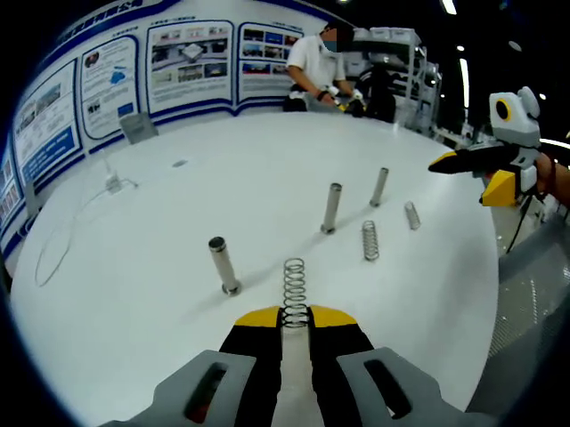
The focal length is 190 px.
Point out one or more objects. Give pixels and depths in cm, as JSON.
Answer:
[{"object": "white shirt", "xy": [312, 69], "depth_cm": 111.4}]

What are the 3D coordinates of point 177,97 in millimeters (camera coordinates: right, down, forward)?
(-1167, -1255, 1404)

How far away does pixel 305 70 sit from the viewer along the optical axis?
112.8 centimetres

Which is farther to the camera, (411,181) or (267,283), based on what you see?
(411,181)

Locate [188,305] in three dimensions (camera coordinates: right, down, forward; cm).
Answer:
(-8.7, 7.5, 13.2)

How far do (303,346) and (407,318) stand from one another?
95 mm

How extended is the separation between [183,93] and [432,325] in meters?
2.278

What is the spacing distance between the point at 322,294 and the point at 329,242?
0.214 ft

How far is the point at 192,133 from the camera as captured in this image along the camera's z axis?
634mm

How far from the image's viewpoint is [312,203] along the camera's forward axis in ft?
0.847

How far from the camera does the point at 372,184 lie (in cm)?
31.7

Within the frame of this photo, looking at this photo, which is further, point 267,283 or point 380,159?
point 380,159

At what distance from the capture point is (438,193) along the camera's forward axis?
0.317 m

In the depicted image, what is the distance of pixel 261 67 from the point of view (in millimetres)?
1748

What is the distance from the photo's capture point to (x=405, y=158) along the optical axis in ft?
1.572

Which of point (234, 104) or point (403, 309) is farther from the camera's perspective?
point (234, 104)

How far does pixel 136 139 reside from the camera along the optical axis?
2.899ft

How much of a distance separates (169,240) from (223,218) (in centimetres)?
7.5
